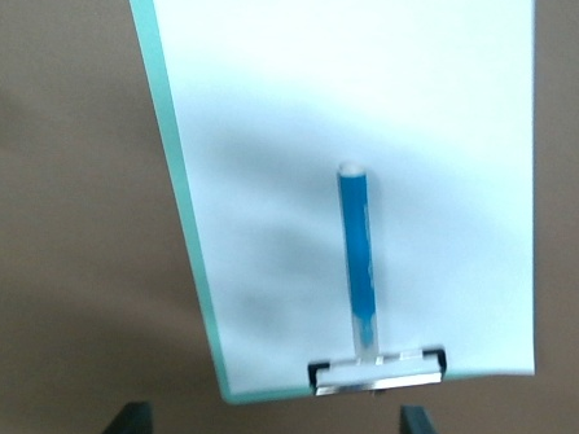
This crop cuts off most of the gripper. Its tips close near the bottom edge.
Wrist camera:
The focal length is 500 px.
Calculate the gripper-frame translation, excluding approach, that aligns the gripper with the blue marker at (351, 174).
Slide 3.6 cm right and 8.4 cm up.
Give me the range from the camera to the blue marker.
It's about 30.9 cm away.
